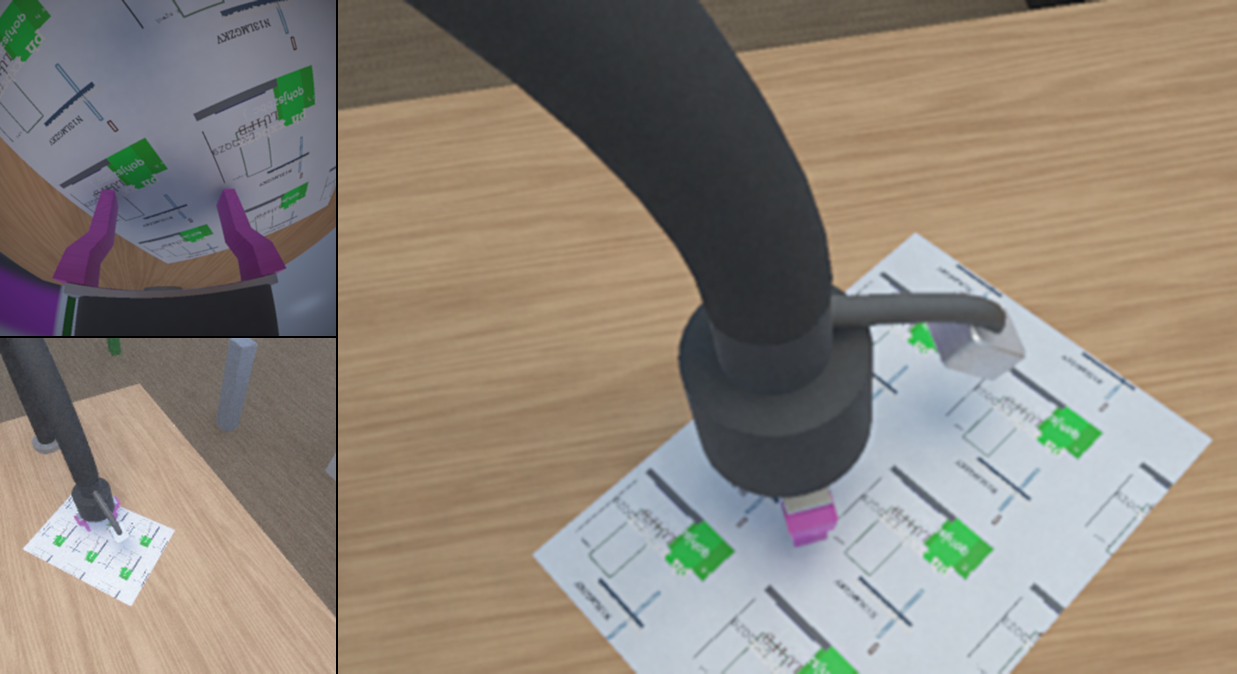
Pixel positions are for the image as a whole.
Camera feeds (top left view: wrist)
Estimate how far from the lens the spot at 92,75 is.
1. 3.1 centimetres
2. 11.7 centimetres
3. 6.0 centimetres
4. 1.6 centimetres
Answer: 3. 6.0 centimetres
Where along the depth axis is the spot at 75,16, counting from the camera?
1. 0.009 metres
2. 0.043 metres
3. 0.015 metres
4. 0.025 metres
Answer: 2. 0.043 metres
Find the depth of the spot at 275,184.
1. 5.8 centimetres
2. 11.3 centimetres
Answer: 2. 11.3 centimetres
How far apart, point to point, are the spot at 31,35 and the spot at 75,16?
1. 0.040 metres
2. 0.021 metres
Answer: 2. 0.021 metres
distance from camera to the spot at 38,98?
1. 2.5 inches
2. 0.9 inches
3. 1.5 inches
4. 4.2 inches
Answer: 1. 2.5 inches
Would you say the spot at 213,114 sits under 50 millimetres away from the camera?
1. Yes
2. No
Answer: 2. No
